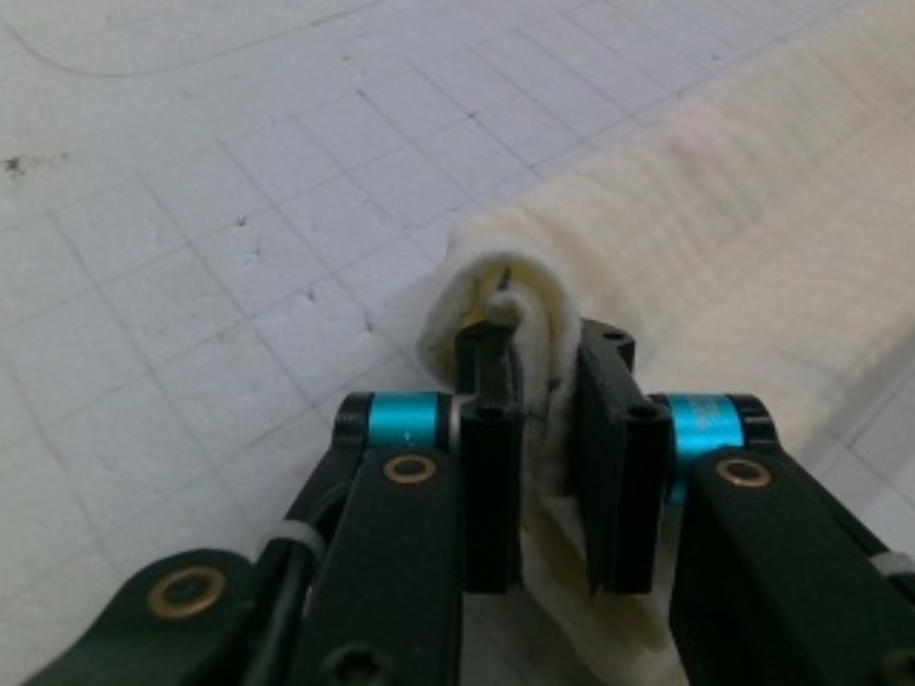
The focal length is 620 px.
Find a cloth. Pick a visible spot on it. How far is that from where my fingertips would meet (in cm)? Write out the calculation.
Where the fingertips would meet: at (530, 384), depth ≈ 11.4 cm
Cloth: at (773, 232), depth ≈ 15.7 cm
Ahead = object depth - fingertip depth = 15.7 - 11.4 = 4.3 cm
Right of the fingertips ≈ 6.5 cm
Down from the fingertips ≈ -3.5 cm
Distance = √(ahead² + right² + down²) = √(4.3² + 6.5² + (-3.5)²) = 8.5 cm
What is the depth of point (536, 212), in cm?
12.8
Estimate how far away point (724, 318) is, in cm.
13.2
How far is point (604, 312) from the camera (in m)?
0.123
